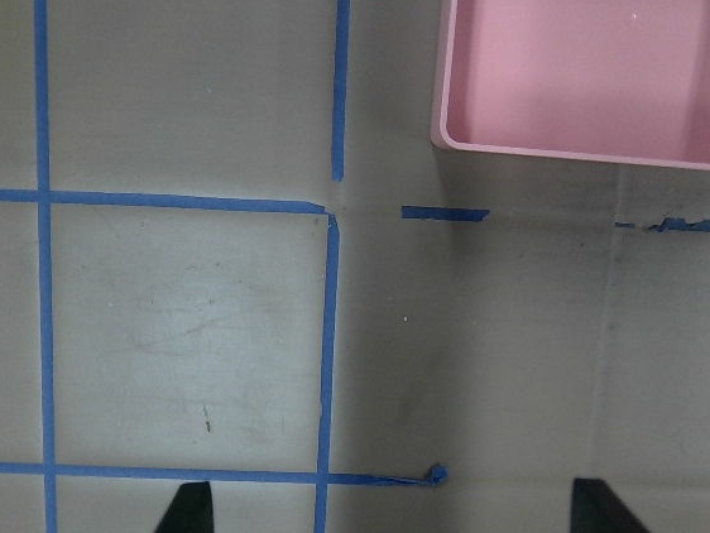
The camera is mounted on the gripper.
### Can you tell if the surface at (x=648, y=345) is more than 200 millimeters away from the camera? Yes or no?
yes

### The surface at (x=306, y=364) to the surface at (x=185, y=48), how far in millimetres?
~278 millimeters

### How far away does the surface at (x=306, y=364) sit from the point where this was shot in millimetres?
~505 millimeters

